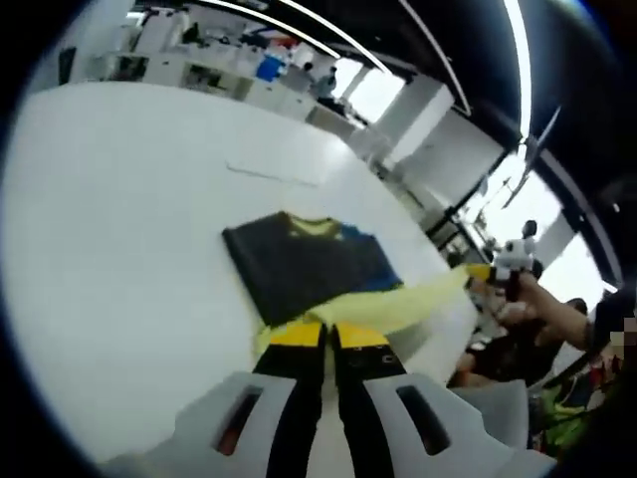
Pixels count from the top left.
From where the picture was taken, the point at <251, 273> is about 10.0 inches away.
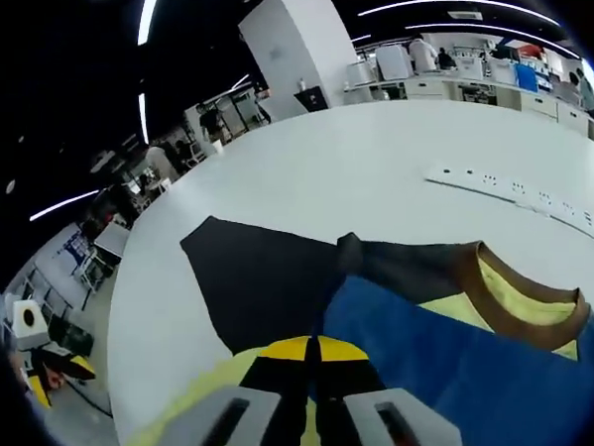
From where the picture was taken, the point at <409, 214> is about 7.8 inches away.
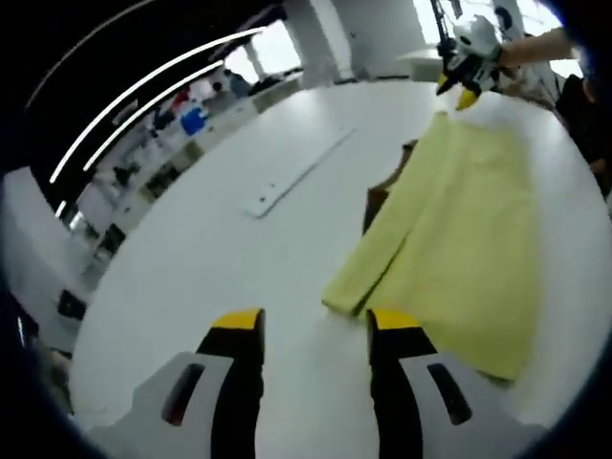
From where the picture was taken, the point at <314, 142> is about 15.2 inches away.
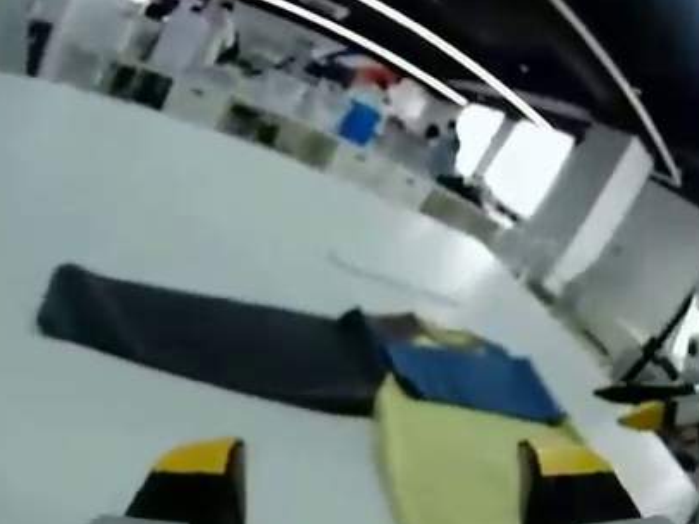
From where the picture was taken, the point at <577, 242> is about 148.8 inches away.
